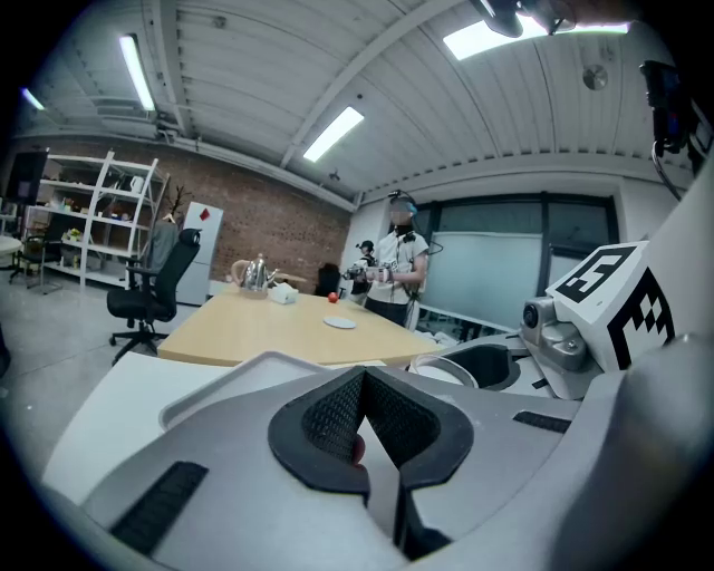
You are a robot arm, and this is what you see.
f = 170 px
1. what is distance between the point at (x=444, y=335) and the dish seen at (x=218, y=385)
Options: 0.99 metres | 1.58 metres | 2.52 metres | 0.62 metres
2.52 metres
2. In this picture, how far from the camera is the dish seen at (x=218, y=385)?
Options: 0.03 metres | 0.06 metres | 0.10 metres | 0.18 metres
0.18 metres
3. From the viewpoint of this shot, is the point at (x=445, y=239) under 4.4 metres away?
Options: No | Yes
Yes
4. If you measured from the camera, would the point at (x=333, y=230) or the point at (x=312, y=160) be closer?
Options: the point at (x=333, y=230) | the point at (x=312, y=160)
the point at (x=312, y=160)
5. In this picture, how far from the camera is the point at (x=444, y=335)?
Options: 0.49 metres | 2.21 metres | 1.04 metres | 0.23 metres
2.21 metres
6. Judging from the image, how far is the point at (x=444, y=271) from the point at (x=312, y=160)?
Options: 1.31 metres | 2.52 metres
2.52 metres
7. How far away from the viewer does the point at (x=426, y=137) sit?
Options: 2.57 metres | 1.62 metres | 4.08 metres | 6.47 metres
1.62 metres
